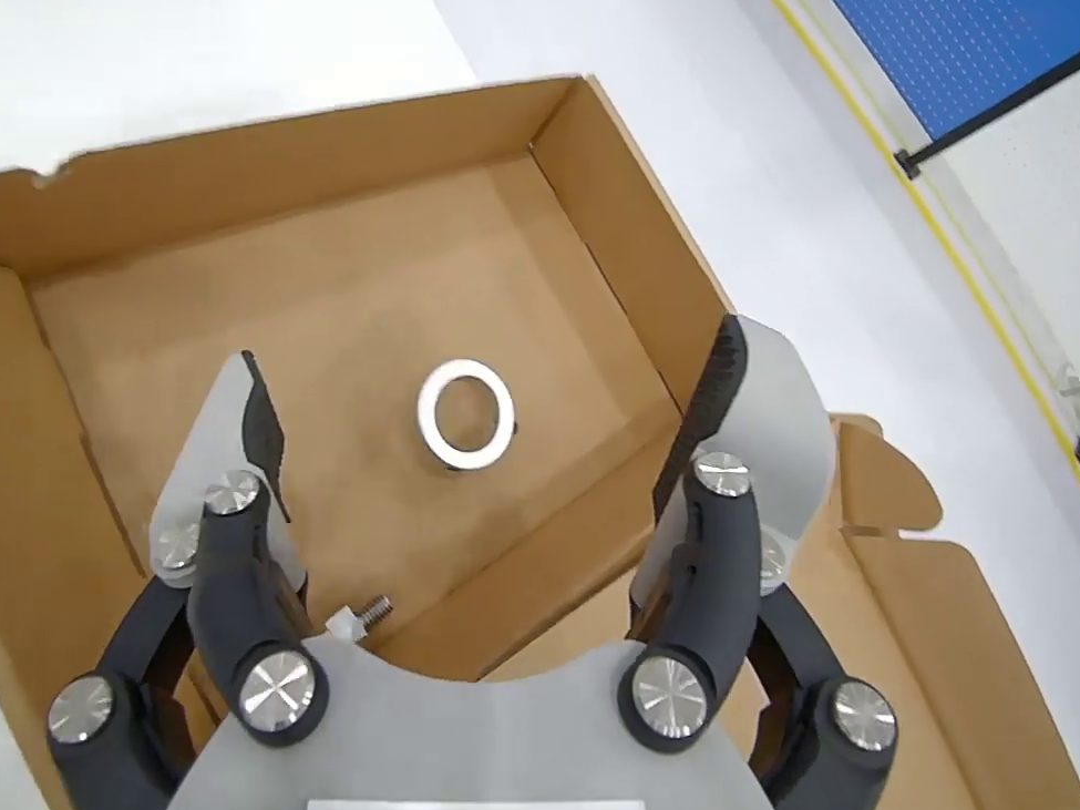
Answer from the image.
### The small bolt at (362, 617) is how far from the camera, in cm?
22.2 cm

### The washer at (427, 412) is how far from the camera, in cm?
25.7 cm

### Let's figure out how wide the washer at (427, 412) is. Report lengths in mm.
49 mm

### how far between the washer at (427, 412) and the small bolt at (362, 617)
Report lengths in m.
0.089 m

